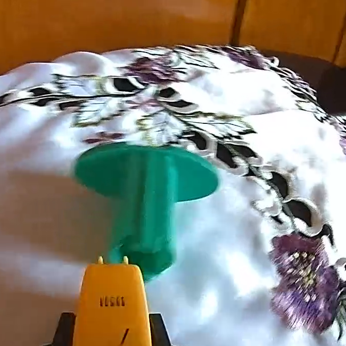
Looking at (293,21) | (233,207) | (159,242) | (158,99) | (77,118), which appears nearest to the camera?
(159,242)

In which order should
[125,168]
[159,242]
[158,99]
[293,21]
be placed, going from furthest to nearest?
[293,21], [158,99], [125,168], [159,242]

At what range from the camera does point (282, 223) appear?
17.6cm

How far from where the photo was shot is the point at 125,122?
223 millimetres

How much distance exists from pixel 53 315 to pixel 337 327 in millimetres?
137

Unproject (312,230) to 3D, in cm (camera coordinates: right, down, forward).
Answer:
(8.6, 3.0, 17.5)

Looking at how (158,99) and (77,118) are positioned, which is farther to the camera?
(158,99)

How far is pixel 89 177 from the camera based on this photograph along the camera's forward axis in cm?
15.4

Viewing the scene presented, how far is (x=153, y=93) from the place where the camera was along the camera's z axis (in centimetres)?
26.1

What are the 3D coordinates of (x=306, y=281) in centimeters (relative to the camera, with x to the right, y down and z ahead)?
(7.2, 5.2, 14.7)

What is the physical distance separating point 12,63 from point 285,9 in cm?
47.0

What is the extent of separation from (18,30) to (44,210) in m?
0.260

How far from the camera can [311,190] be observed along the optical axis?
0.203 m

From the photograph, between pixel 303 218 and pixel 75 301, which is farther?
pixel 303 218

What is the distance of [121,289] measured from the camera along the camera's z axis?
3.79 inches

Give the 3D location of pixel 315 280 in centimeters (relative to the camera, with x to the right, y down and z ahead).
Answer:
(7.9, 5.2, 14.8)

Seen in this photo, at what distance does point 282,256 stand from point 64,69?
0.245 metres

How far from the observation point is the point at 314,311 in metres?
0.134

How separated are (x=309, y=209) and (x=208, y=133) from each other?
0.089m

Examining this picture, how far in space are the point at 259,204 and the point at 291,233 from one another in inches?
1.04

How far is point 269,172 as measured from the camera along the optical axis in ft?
0.688

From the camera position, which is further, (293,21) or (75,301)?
(293,21)

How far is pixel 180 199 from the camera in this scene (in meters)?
0.169
